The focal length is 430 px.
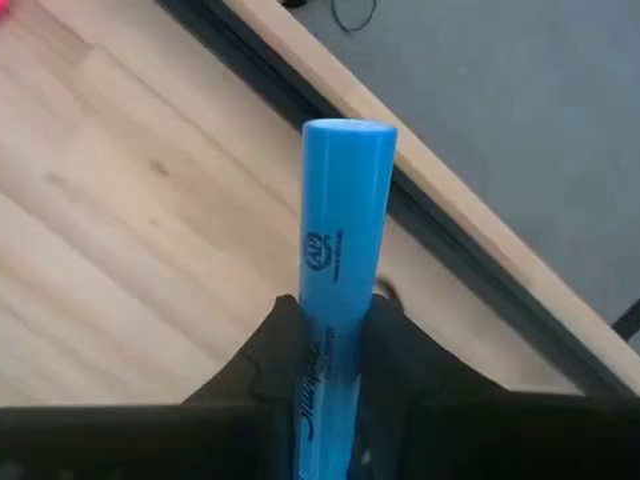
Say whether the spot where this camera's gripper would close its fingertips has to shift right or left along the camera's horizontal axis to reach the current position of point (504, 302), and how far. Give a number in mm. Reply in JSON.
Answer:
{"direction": "right", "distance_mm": 108}

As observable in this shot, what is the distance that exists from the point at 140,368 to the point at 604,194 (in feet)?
4.342

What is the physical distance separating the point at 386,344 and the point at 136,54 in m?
0.211

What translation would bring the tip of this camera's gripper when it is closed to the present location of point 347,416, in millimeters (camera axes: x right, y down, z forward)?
(5, 23, -7)

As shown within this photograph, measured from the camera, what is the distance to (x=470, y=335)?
273mm

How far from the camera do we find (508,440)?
0.139 ft

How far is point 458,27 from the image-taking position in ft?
3.551

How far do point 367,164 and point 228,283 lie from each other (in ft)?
0.597

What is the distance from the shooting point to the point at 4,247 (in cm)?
22.6

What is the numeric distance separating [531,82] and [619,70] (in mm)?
233

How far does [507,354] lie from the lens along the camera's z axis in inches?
10.97

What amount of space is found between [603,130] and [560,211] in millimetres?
232

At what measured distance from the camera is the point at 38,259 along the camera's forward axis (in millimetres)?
229

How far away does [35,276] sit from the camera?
0.758 ft

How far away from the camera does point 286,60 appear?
0.711 ft

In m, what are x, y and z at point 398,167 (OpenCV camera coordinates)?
(0.041, -0.038, 0.233)

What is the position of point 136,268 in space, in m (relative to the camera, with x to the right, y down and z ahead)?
(-0.105, 0.016, 0.239)

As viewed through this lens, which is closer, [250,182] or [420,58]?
[250,182]

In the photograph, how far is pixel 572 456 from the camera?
38mm

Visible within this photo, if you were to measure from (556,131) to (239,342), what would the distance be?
3.877ft

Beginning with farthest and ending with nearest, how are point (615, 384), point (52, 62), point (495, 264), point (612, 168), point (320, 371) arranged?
point (612, 168), point (615, 384), point (495, 264), point (52, 62), point (320, 371)

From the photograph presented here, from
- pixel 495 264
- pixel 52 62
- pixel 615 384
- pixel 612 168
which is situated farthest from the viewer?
pixel 612 168

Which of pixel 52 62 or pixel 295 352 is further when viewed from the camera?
pixel 52 62

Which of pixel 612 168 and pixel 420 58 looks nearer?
pixel 420 58

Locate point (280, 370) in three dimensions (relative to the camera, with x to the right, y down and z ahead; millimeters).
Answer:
(-6, 20, 67)

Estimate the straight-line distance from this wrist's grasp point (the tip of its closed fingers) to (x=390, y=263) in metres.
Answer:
0.154

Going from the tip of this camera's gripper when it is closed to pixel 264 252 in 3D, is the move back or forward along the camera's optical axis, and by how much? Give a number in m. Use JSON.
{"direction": "forward", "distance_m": 0.139}
